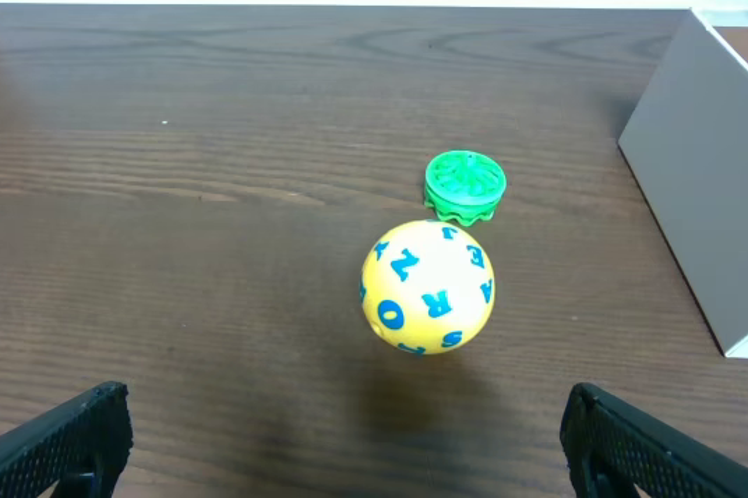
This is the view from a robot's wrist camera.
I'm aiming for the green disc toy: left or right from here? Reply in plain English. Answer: My answer: right.
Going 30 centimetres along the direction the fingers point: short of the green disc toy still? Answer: no
